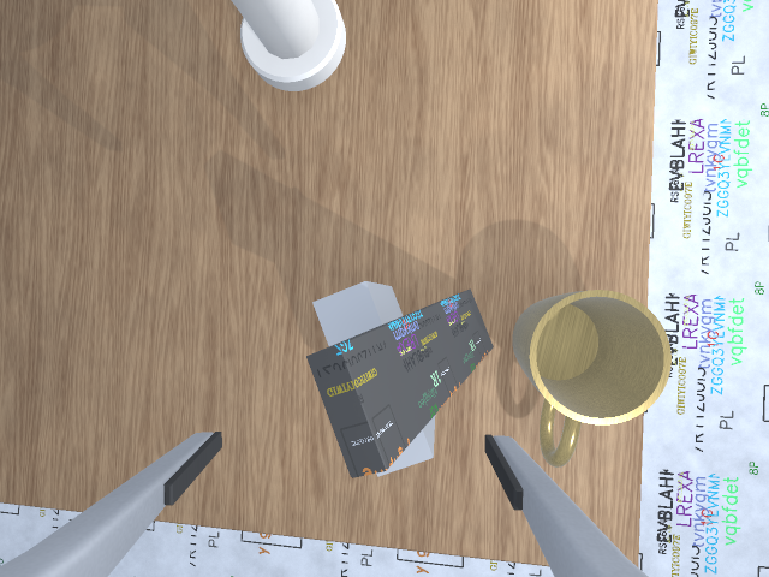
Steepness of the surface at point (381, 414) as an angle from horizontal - 71 degrees
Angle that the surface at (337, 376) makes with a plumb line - 71 degrees
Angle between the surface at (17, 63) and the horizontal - 0 degrees
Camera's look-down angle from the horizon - 83 degrees
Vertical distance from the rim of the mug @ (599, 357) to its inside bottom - 95 millimeters
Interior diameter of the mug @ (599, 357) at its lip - 73 millimeters
